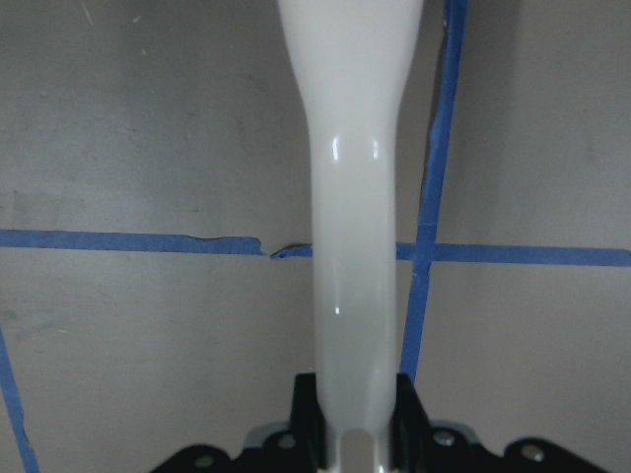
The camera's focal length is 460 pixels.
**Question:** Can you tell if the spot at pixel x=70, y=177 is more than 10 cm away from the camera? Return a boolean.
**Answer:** true

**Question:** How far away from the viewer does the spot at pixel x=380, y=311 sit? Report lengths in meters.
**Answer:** approx. 0.126 m

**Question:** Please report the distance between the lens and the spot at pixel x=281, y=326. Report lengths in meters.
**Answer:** approx. 0.255 m

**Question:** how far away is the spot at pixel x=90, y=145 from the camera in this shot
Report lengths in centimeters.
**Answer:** approx. 21.7 cm

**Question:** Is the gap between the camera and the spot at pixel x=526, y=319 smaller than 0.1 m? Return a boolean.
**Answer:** false

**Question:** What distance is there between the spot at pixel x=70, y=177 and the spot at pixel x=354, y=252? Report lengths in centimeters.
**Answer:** approx. 16.8 cm

